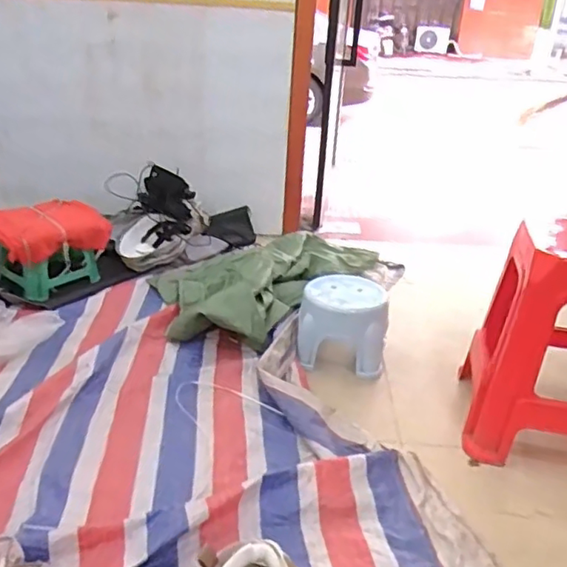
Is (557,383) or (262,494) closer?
(262,494)

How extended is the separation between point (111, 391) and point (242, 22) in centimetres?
152.2

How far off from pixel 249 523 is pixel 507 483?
578 millimetres

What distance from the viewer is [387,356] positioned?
5.750 ft

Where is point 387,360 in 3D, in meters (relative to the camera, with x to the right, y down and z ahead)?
(0.309, 0.228, 1.731)

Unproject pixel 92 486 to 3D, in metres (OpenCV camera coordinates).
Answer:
(-0.403, 0.429, 1.230)

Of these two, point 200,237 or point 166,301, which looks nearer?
point 166,301

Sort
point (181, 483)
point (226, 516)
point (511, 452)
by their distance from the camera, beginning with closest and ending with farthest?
point (226, 516), point (181, 483), point (511, 452)

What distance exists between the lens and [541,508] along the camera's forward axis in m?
1.215

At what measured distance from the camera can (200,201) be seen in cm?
259.4

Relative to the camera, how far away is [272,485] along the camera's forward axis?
1.174 m

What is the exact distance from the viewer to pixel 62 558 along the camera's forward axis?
102.1 cm

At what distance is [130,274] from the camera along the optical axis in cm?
228.3

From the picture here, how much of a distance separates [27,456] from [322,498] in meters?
0.678

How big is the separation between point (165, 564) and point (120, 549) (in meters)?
0.085

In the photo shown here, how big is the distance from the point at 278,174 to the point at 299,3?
69.4cm

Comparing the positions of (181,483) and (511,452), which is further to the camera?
(511,452)

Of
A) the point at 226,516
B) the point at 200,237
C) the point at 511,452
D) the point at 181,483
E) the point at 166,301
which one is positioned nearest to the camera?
the point at 226,516

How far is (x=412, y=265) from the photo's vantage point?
8.091 feet

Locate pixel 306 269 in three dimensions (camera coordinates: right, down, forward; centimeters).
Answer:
(8.7, -5.4, 217.0)

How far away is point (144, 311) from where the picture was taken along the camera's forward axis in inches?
78.78

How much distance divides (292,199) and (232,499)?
1.733 m

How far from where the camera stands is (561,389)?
1686 mm
